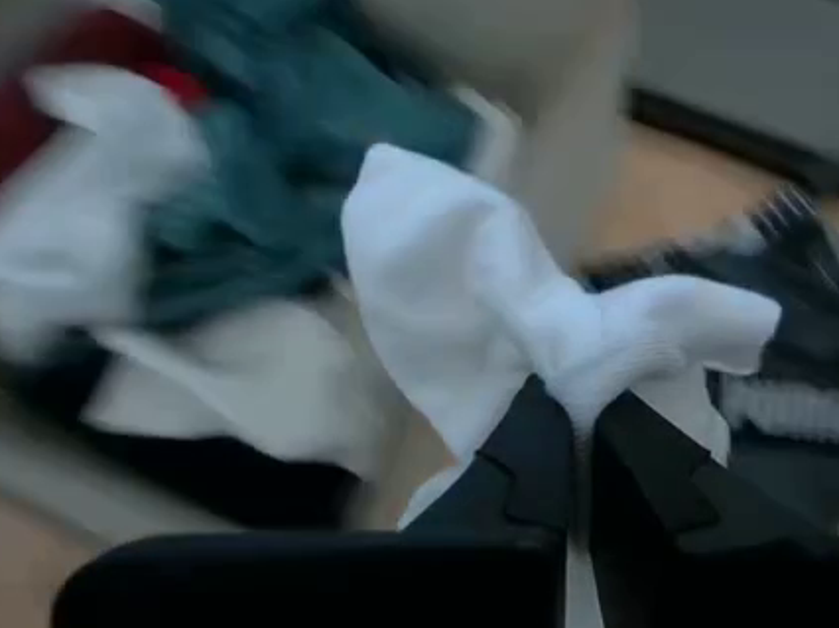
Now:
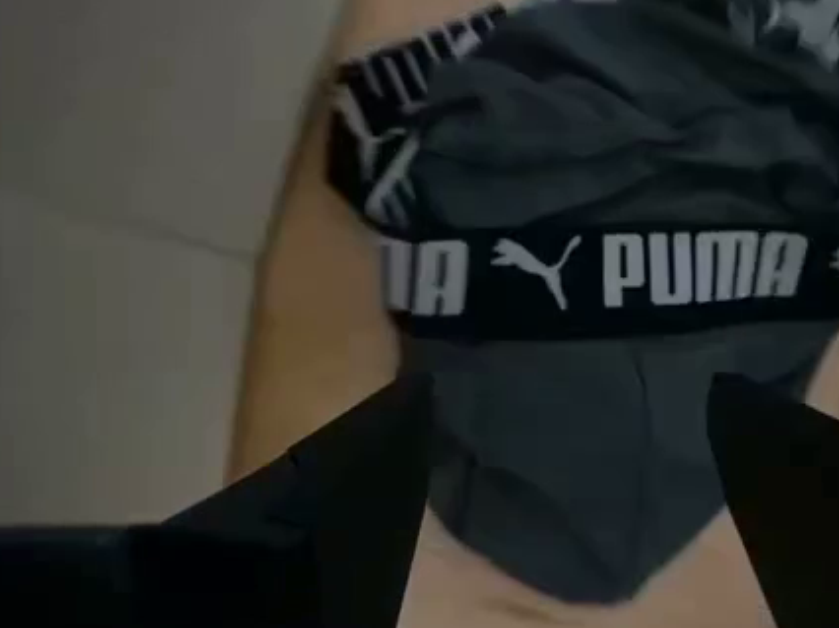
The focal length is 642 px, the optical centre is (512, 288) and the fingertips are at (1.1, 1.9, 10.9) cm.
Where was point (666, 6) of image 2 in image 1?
[783, 261]
